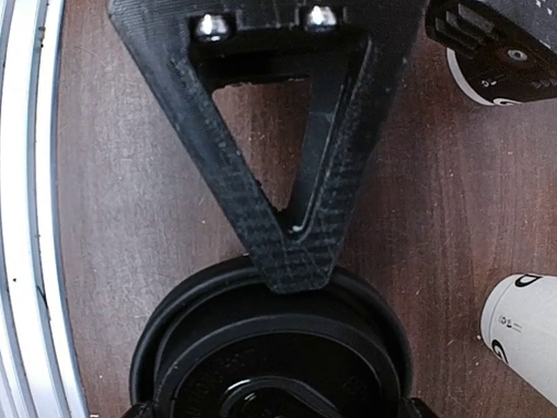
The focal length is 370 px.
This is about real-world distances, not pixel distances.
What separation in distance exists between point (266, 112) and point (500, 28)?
0.138 metres

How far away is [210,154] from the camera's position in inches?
2.91

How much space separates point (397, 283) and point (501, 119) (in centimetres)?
13.9

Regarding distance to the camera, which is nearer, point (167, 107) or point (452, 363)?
point (167, 107)

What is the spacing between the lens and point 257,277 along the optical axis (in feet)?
0.317

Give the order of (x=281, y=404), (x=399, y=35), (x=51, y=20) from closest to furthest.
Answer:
1. (x=399, y=35)
2. (x=281, y=404)
3. (x=51, y=20)

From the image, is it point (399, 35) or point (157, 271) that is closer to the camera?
point (399, 35)

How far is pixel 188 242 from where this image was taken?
204 millimetres

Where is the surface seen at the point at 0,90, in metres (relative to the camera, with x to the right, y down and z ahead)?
(-0.179, -0.079, 0.185)

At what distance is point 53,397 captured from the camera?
0.638ft

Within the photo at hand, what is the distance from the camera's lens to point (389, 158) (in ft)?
0.709

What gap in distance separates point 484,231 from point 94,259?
249 mm

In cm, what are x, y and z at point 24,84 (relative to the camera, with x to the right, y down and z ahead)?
(-15.9, -8.0, 18.8)

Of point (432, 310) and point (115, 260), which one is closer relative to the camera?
point (115, 260)

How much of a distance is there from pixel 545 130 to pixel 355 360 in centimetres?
25.5

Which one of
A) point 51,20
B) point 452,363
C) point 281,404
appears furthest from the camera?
point 452,363

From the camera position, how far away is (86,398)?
0.650 ft

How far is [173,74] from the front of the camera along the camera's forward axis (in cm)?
6.5

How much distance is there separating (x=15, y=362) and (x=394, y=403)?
23.7 cm

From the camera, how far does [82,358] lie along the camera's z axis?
0.197 meters

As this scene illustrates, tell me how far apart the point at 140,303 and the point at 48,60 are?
0.162 meters

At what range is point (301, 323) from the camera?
0.085 meters

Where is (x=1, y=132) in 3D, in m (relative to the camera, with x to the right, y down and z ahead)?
(-0.175, -0.050, 0.187)
